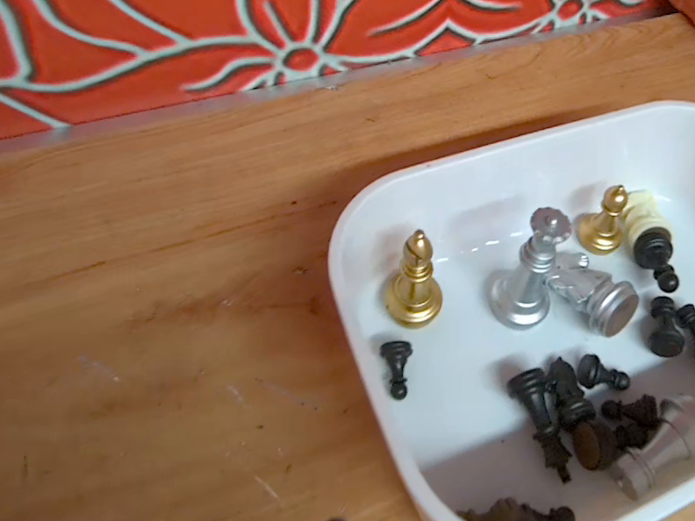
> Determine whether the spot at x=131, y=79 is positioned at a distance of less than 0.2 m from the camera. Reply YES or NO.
NO
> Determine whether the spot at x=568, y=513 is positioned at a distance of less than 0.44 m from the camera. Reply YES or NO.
YES
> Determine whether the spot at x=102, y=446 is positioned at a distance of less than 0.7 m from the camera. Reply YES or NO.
YES
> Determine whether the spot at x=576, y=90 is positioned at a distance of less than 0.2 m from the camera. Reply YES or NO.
NO
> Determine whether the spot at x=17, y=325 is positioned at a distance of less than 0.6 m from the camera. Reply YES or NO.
YES
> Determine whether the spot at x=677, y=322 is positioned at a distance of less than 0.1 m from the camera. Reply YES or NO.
NO
